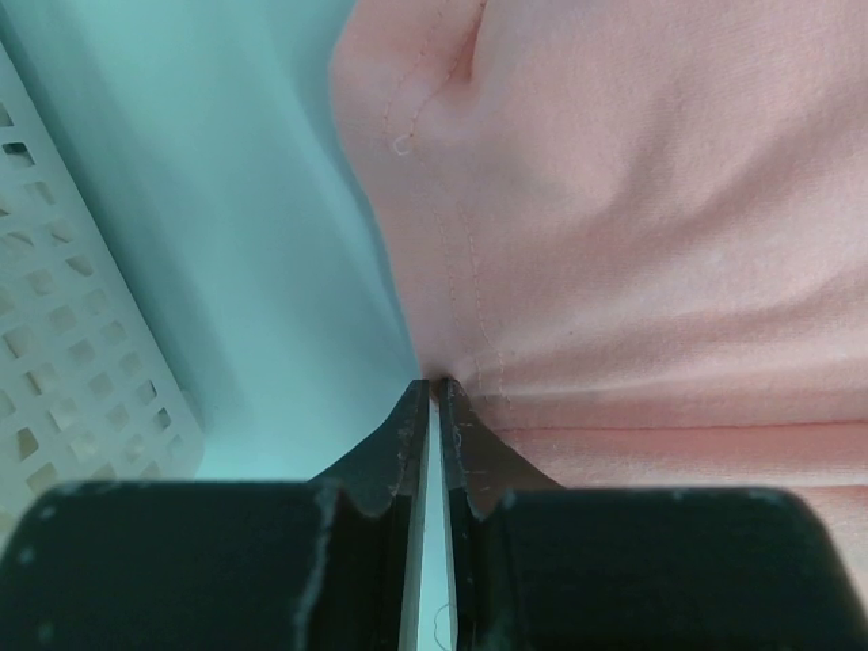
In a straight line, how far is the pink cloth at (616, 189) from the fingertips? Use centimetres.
7.2
